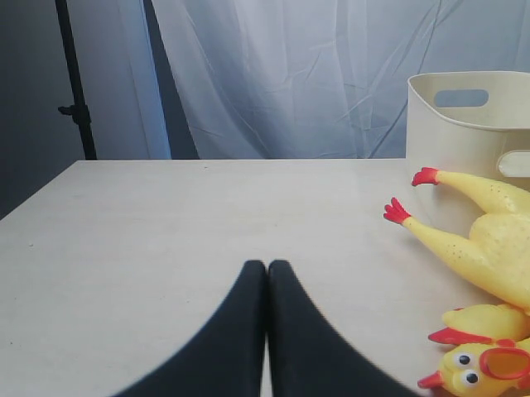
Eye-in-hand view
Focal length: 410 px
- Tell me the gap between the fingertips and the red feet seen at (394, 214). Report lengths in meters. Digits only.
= 0.360
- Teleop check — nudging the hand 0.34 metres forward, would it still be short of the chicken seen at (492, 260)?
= No.
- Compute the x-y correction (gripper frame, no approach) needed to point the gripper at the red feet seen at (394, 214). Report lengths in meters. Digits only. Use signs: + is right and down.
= +0.142, +0.122
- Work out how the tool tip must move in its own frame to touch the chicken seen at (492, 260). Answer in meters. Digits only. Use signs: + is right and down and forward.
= +0.180, +0.103, +0.184
